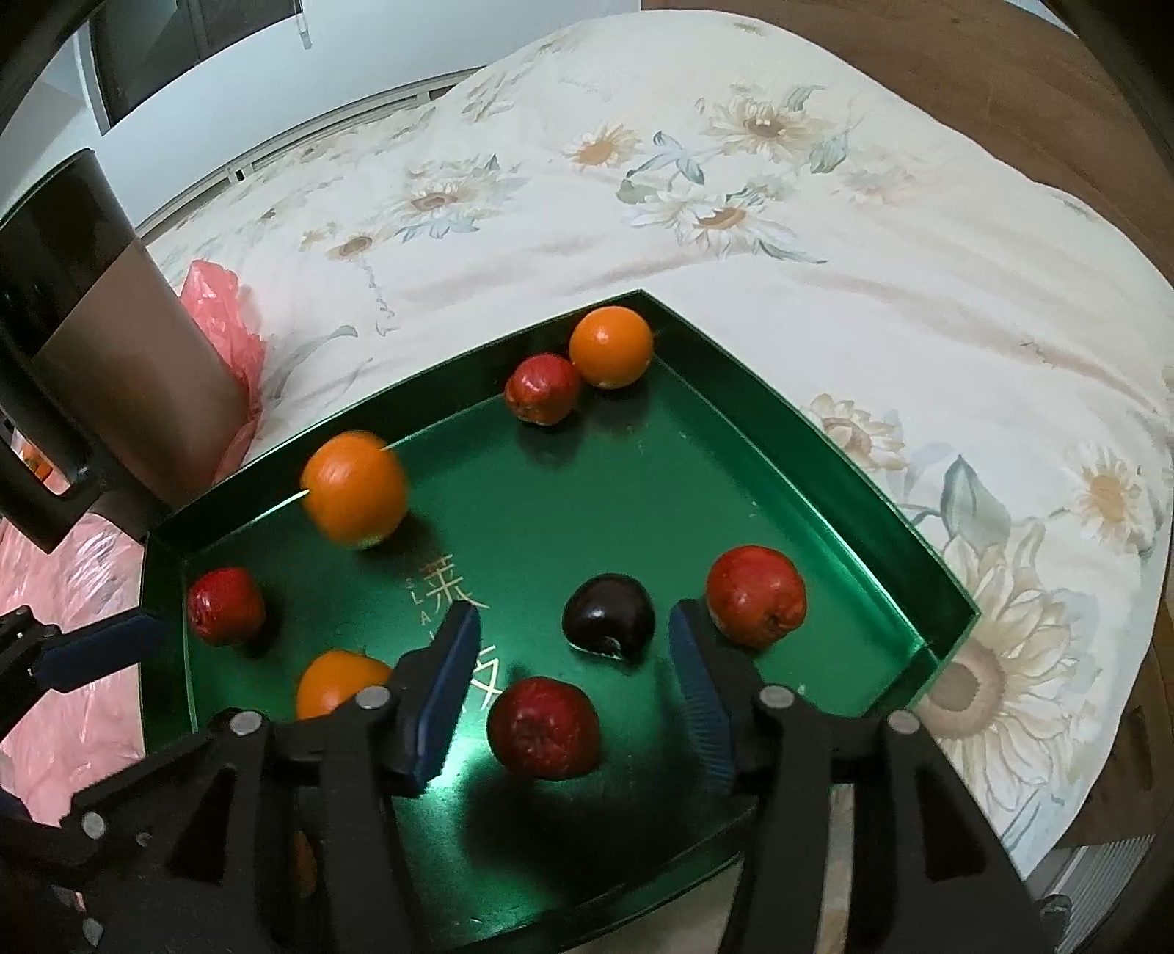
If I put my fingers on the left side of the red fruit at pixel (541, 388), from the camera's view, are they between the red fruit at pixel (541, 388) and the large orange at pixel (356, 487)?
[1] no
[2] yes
[2]
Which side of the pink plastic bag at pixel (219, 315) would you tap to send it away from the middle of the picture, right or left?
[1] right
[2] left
[1]
